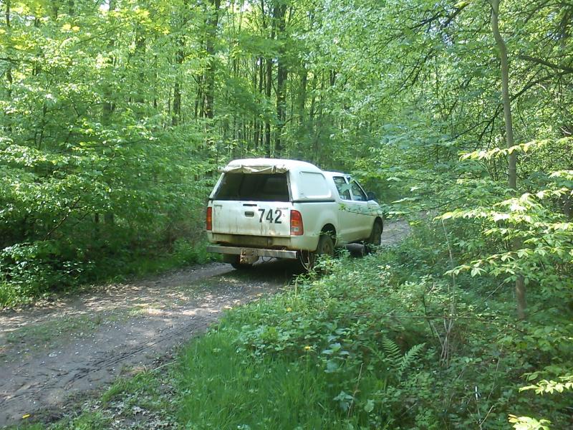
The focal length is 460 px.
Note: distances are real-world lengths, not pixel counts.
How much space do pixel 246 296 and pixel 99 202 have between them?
10.1 feet

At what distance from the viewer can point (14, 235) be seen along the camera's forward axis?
8367 mm

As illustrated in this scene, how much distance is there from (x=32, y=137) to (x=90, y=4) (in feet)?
15.2

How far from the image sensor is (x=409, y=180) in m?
6.34

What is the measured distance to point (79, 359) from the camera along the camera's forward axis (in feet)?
16.5

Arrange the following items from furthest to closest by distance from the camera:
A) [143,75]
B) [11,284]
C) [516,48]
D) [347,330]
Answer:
[143,75] → [11,284] → [516,48] → [347,330]

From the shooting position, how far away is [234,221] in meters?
9.01

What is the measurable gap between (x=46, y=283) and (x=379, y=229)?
8.23m

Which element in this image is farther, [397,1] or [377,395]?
[397,1]

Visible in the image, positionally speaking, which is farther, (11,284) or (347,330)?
(11,284)

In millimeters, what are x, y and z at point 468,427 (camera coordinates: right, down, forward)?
(1411, 1651, 3602)

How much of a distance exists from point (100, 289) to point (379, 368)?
5.84m

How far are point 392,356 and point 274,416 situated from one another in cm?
143

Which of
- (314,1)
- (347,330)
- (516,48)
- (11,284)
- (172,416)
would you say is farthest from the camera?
(314,1)

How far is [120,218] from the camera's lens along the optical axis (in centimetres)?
949

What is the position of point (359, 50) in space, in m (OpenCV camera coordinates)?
(1.50, -3.35, 9.45)

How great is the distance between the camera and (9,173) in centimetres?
714

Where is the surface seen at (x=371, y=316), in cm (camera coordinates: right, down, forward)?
(92, 110, 504)

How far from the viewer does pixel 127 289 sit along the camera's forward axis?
8.47 metres

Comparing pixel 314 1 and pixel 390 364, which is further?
pixel 314 1

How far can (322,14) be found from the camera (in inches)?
507

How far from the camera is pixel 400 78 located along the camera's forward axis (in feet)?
28.1

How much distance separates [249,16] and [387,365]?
923 inches
